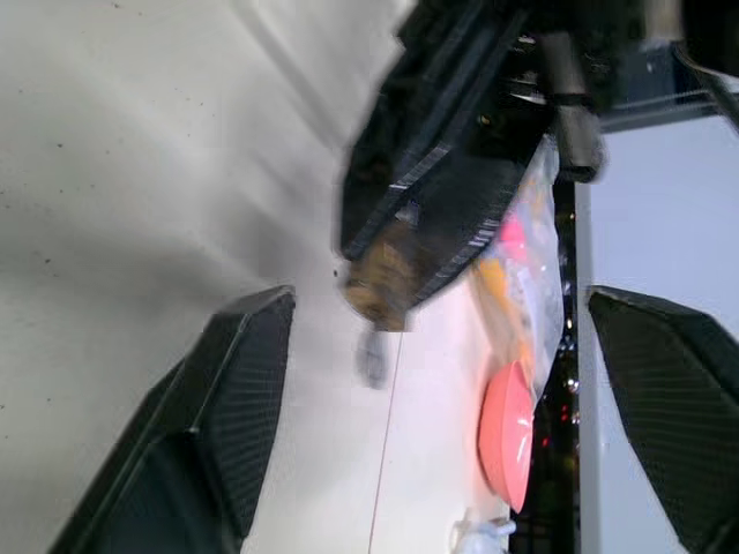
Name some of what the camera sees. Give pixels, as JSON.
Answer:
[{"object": "key", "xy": [373, 358]}, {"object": "padlock", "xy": [382, 277]}]

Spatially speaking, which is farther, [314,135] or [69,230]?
[314,135]

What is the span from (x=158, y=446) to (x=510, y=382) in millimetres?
440

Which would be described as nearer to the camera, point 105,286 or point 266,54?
point 105,286

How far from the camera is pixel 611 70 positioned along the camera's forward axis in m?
0.113

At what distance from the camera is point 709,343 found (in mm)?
67

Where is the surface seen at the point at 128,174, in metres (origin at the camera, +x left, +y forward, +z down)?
(0.075, 0.144, -0.032)

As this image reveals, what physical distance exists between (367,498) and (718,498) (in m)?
0.225

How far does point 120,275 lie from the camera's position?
0.451 ft

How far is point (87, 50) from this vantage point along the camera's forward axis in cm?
13.5

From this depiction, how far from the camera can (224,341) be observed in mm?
70

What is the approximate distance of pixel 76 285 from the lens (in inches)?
4.95

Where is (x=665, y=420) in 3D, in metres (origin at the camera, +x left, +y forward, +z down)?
(-0.049, 0.073, 0.023)

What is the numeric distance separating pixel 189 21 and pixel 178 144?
4.9cm

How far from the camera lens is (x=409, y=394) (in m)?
0.320

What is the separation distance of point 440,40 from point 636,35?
53 millimetres

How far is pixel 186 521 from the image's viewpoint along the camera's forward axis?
0.198 feet

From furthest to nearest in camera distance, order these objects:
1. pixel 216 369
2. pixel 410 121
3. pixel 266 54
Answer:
pixel 266 54 > pixel 410 121 > pixel 216 369
